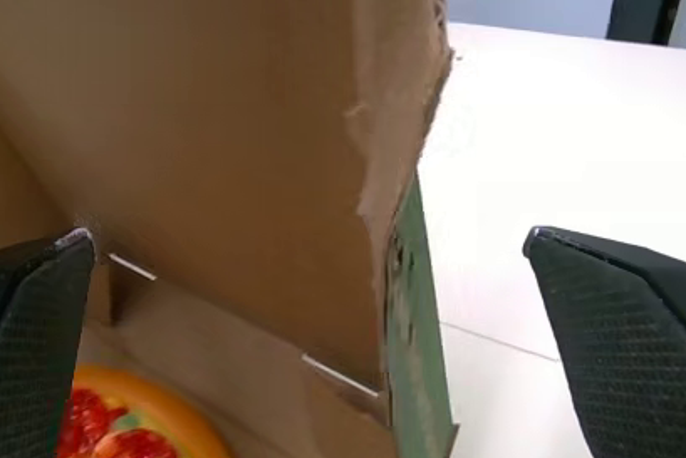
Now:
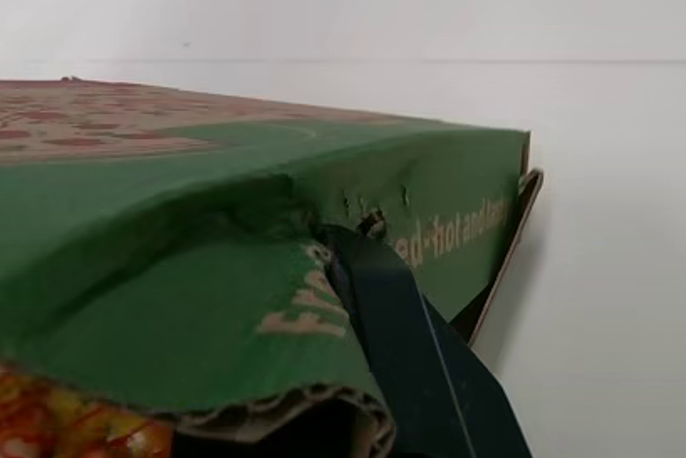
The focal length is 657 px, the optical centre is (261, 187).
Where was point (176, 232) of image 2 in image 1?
moved
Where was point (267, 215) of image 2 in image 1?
moved
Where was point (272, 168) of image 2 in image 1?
moved
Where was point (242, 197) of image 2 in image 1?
moved
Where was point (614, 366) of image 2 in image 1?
out of view
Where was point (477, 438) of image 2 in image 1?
on the gripper
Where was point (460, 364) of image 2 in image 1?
on the gripper
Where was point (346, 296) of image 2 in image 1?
on the gripper
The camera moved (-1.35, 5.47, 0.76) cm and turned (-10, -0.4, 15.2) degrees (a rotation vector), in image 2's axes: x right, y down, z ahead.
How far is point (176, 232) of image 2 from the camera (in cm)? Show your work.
Match in image 1: it moved, so can't triangulate
Depth ≈ 6.6 cm
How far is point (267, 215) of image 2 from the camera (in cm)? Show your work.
Match in image 1: it moved, so can't triangulate
Depth ≈ 7.8 cm
